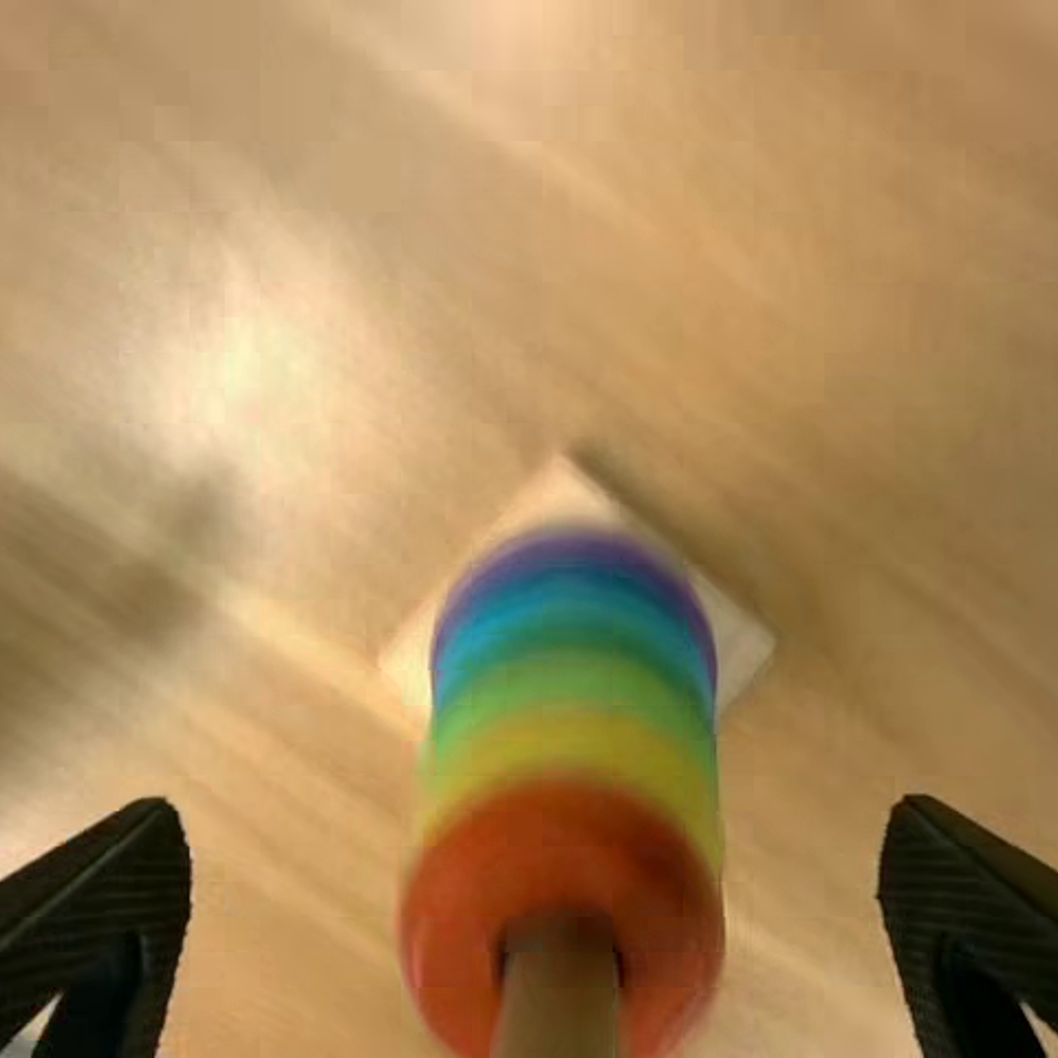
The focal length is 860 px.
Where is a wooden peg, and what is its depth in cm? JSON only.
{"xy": [560, 1001], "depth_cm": 9.2}
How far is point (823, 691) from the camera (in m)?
0.262
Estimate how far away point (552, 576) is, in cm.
20.1
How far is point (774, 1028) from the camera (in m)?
0.281
